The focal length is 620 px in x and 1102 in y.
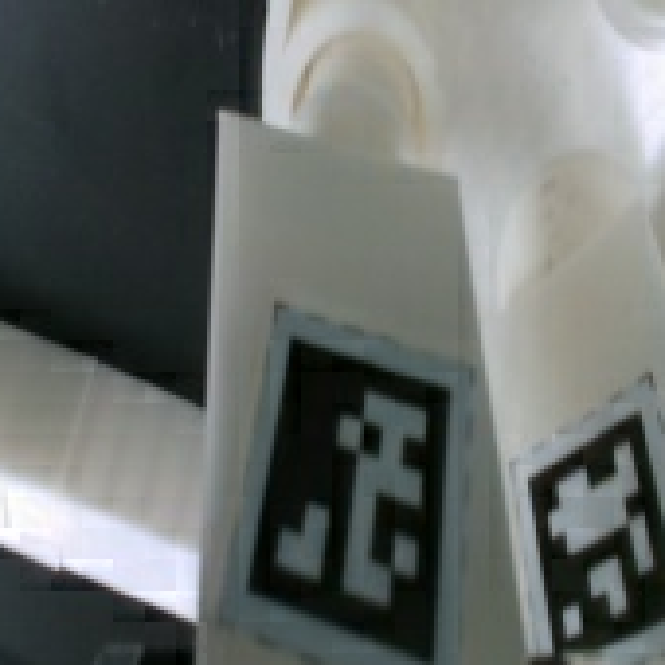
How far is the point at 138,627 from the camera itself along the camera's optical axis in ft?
0.806

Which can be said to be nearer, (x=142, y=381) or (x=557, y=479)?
(x=557, y=479)

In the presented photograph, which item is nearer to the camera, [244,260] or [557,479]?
[244,260]

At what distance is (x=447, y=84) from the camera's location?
0.137 meters

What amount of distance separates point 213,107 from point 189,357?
0.051m

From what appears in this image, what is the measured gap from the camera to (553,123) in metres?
0.138

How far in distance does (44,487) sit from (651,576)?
147mm

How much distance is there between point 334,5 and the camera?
0.105 metres

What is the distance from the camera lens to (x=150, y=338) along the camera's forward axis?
7.27 inches

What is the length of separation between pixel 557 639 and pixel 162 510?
0.110m

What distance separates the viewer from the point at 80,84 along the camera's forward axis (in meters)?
0.154

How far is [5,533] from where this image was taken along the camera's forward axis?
0.578ft

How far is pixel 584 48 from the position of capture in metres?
0.131

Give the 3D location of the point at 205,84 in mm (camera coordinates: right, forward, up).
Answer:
(-31, 151, 34)

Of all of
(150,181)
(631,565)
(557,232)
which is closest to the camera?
(631,565)

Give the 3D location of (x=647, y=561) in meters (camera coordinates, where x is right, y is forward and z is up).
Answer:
(0.050, 0.100, -0.020)

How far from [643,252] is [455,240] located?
5.1cm

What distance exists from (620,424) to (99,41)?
0.123m

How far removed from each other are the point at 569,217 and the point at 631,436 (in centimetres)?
4.3

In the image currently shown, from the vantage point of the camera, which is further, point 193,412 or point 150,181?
point 193,412

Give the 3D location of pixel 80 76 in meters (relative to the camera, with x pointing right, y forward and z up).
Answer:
(-0.063, 0.153, 0.036)

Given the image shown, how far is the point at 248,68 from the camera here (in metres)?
0.148

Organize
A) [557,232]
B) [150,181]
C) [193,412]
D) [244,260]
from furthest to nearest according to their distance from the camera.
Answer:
[193,412] → [150,181] → [557,232] → [244,260]
